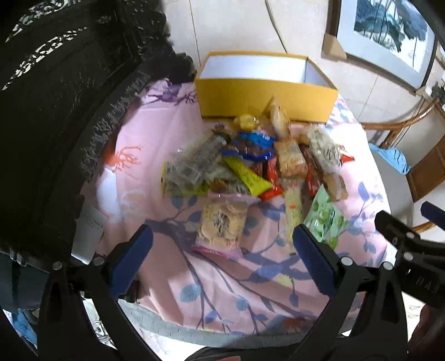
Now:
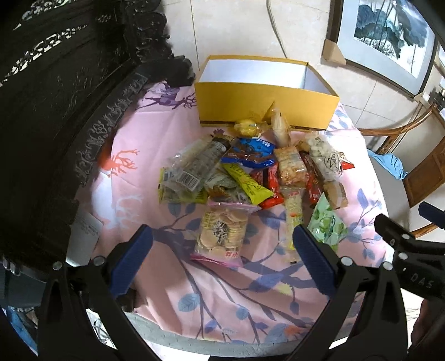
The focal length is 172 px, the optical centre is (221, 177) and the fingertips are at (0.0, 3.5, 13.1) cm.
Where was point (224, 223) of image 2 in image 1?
[224, 214]
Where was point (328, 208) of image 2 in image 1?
[327, 200]
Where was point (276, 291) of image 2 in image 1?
[276, 283]
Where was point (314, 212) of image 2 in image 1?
[314, 204]
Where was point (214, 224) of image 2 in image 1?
[214, 215]
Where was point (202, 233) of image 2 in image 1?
[203, 224]
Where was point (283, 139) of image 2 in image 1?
[283, 132]
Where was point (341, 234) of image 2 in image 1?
[341, 227]
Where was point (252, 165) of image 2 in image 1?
[252, 158]
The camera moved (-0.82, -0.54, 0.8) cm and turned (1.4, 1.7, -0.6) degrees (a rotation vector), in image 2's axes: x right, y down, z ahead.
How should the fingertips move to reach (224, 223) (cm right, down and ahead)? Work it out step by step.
In image 1: (224, 214)
Lens distortion: small
With the camera's turn undone = (224, 214) rotated by (-1.4, -1.7, 0.6) degrees = (218, 218)
Disparity in x = 218 − 224 = -6 px, too small to triangulate
Depth ≈ 24.8 cm
Right of the camera ≈ 0.3 cm
Down from the camera ≈ 6.8 cm
From the fingertips = (right, down, depth) − fingertips = (0.3, 6.8, 24.8) − (0.0, 3.5, 13.1) = (0.3, 3.3, 11.7) cm
If I closed now, would that point be between the fingertips? no
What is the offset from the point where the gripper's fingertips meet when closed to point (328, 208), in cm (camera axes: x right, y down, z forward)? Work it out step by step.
In image 1: (327, 200)
Lens distortion: too large to triangulate
Depth ≈ 25.1 cm
Right of the camera ≈ 18.3 cm
Down from the camera ≈ 5.3 cm
From the fingertips = (right, down, depth) − fingertips = (18.3, 5.3, 25.1) − (0.0, 3.5, 13.1) = (18.3, 1.8, 12.0) cm
If I closed now, would that point be between the fingertips? no
